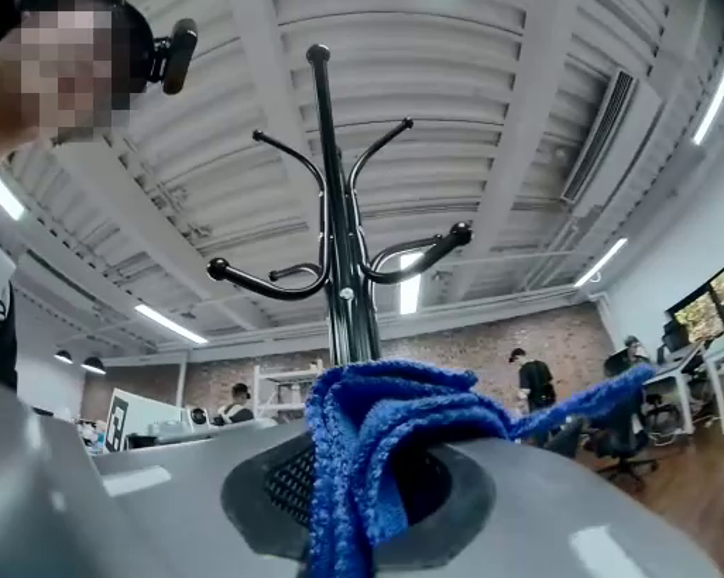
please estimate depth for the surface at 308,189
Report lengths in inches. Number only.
66.1
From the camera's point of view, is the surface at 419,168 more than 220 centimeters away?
No.
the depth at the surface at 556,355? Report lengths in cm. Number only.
278.2
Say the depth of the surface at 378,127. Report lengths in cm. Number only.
143.0
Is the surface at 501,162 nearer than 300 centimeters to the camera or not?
Yes.
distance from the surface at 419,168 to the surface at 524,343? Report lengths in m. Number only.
3.249
